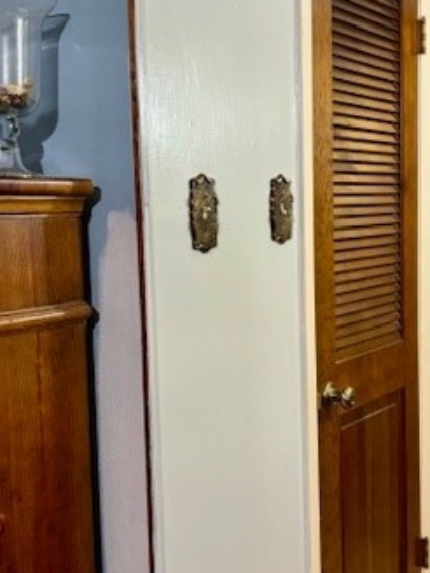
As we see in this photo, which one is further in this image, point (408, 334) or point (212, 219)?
point (408, 334)

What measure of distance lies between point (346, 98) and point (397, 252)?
0.49 m

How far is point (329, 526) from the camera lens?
80.3 inches

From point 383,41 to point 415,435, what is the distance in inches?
44.0

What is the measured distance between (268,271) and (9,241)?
0.59m

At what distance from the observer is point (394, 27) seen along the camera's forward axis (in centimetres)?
226

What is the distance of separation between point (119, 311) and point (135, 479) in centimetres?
31

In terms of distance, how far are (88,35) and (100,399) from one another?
2.17 ft

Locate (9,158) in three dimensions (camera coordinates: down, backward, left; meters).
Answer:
(-0.22, -1.47, 0.36)

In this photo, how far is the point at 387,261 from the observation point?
229 cm

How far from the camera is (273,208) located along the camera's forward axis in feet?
5.84

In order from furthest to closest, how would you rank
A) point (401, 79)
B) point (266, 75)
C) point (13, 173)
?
point (401, 79) > point (266, 75) > point (13, 173)

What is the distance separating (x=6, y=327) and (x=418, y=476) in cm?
152

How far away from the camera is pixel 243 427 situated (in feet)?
5.66

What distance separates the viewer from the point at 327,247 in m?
2.00

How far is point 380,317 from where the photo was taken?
7.43ft

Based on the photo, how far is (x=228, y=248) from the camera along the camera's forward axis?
1.66m

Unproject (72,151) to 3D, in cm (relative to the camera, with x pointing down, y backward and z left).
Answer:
(-25, -156, 26)

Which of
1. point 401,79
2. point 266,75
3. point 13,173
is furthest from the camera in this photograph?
point 401,79

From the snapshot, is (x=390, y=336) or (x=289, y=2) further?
(x=390, y=336)

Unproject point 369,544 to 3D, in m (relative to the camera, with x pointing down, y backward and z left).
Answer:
(0.69, -2.24, -0.41)

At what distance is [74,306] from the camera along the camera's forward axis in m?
1.50
